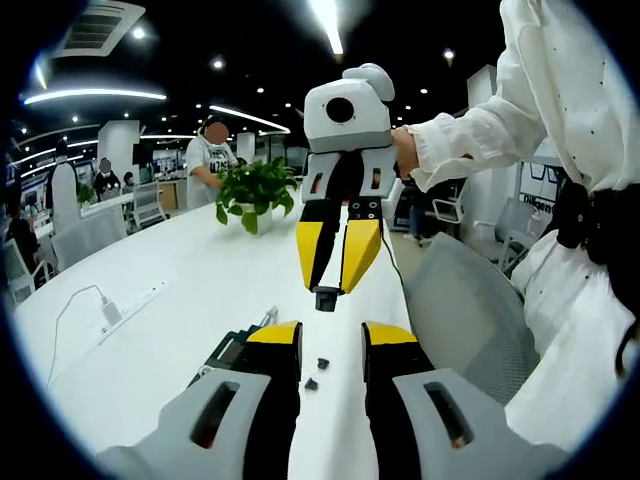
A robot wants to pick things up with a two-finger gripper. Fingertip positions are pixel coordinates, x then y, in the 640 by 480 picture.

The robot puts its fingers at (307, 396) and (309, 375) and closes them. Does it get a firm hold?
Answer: Yes

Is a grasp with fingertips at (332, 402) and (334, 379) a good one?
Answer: No

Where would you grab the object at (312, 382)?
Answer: [[309, 395], [312, 375]]

